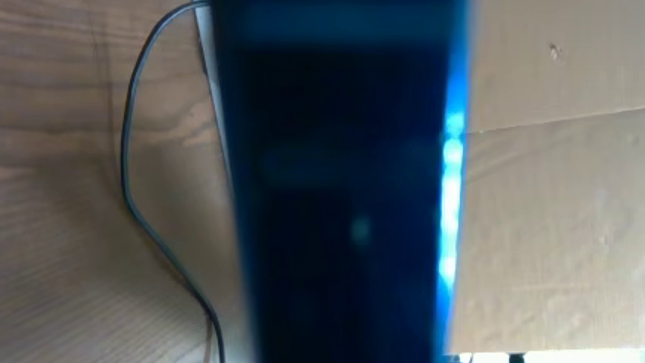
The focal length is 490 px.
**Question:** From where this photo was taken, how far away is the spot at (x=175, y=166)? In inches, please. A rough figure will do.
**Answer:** 16 inches

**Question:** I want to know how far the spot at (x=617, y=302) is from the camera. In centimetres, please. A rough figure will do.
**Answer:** 78 centimetres

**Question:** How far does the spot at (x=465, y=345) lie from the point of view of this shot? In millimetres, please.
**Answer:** 895 millimetres

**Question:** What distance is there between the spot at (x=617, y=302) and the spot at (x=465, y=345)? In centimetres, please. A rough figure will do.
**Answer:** 28 centimetres

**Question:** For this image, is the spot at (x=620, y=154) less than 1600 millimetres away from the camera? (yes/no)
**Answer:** yes

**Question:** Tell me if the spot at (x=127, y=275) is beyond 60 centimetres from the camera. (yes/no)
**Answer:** no

